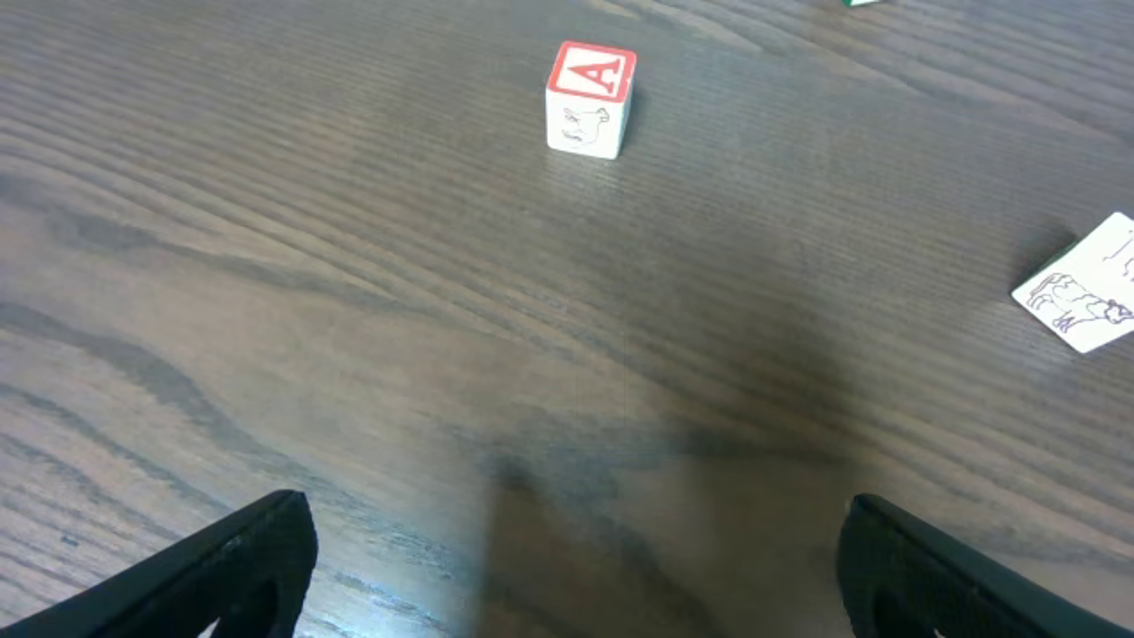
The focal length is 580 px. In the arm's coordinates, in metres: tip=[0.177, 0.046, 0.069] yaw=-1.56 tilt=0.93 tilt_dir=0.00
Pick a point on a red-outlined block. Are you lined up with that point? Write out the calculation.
Red-outlined block: pixel (592, 73)
Going straight down, the gripper lands at: (560, 565)
Gap right in the image ≈ 0.009 m
Gap up in the image ≈ 0.172 m
Image right, in the arm's axes = (cos(yaw), sin(yaw)) = (cos(-1.56), sin(-1.56)) = (0.011, -1.000)
Image up, in the arm's axes = (-sin(yaw), cos(yaw)) = (1.000, 0.011)
Move = gap right × image right + gap up × image up = 0.009 × (0.011, -1.000) + 0.172 × (1.000, 0.011) = (0.172, -0.007) m
New position = tip + move = (0.177, 0.046) + (0.172, -0.007) = (0.349, 0.039) m
Length of the move = √(0.172² + (-0.007)²) = 0.172 m
Lined up (within 0.02 m)? 0.172 ≥ 0.02, so no
